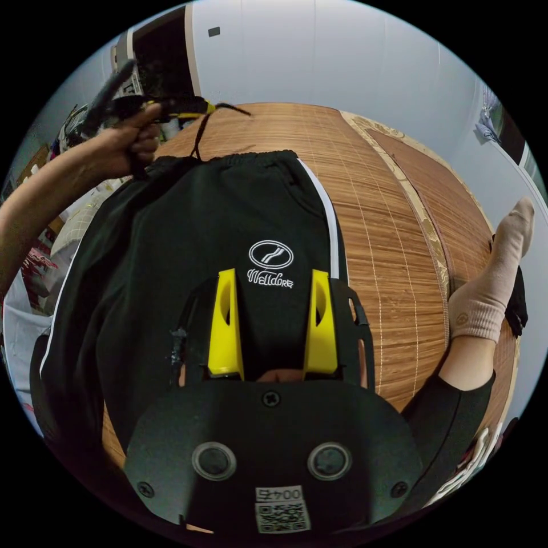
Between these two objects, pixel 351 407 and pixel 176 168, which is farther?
pixel 176 168

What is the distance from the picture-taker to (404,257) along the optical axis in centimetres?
22.7

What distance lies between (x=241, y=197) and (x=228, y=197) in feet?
0.07

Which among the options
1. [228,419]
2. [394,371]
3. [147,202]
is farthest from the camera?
[147,202]

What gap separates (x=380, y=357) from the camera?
0.561 ft

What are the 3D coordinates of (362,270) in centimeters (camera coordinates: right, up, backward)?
(13.1, 1.2, -21.8)

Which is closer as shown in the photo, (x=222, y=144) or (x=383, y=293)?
(x=383, y=293)

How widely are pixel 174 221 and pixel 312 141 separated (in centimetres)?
48.5

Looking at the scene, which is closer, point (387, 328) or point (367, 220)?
point (387, 328)

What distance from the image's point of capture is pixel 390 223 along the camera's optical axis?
0.26 metres

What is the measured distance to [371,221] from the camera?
0.844 feet

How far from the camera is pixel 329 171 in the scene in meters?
0.32

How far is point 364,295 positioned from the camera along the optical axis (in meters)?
0.20

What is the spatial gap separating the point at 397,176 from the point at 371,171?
4.12 inches

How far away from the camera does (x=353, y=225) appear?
251 millimetres

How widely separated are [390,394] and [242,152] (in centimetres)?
60.4

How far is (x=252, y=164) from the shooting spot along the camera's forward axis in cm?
26.2

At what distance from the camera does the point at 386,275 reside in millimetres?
214

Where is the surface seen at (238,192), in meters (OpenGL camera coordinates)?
(-0.059, 0.140, -0.234)

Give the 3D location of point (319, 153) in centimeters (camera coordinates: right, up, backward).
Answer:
(12.4, 35.0, -35.8)

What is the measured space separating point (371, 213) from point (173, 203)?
36.5 centimetres

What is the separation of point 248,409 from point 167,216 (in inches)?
10.97

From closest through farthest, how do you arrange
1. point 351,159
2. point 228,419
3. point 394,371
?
point 228,419
point 394,371
point 351,159
